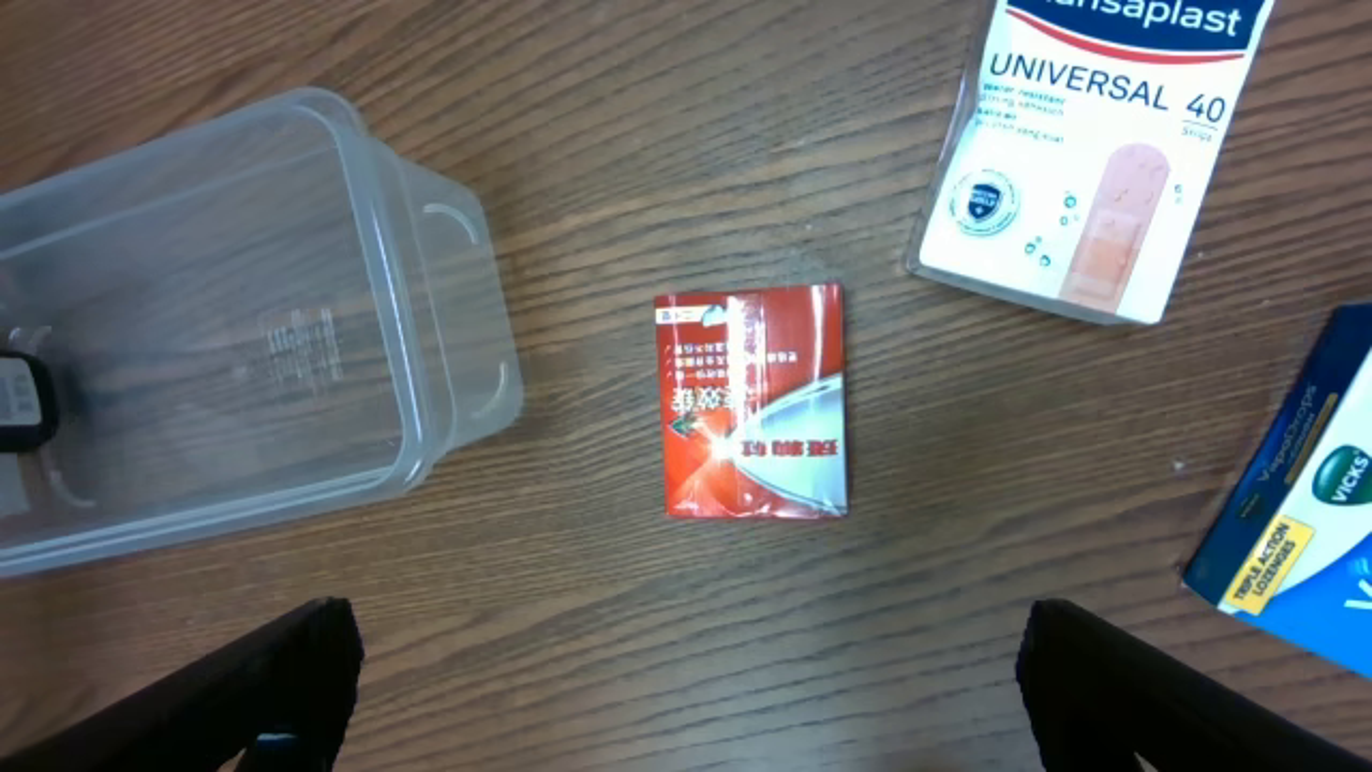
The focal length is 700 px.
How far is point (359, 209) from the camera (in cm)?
22.7
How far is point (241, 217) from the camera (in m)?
0.344
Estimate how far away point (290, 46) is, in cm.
33.1
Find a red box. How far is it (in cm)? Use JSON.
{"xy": [751, 344], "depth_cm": 25.9}
